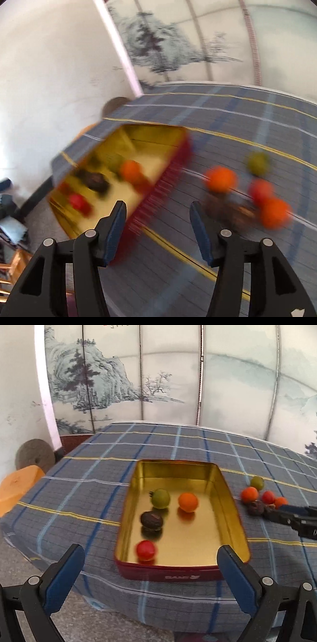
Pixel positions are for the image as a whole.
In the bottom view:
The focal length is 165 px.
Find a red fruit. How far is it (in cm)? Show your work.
Pixel: (146, 549)
Opposite edges: (135, 554), (156, 547)
Apparent span = sqrt((156 - 135)^2 + (554 - 547)^2) = 22 px
Physical span: about 3.0 cm
Distance from the camera = focal length * physical span / apparent span = 165 * 3.0 / 22 = 22.5 cm
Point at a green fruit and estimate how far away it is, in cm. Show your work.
Pixel: (160, 498)
Opposite edges: (159, 489), (161, 509)
Apparent span = sqrt((161 - 159)^2 + (509 - 489)^2) = 20 px
Physical span: about 3.7 cm
Distance from the camera = focal length * physical span / apparent span = 165 * 3.7 / 20 = 30.5 cm
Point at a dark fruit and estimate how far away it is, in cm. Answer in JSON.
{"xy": [151, 520], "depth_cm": 25.3}
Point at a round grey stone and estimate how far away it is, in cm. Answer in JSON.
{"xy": [35, 454], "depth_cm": 129.9}
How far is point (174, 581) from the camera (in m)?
0.20
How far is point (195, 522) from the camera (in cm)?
28.3
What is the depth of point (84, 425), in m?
1.42
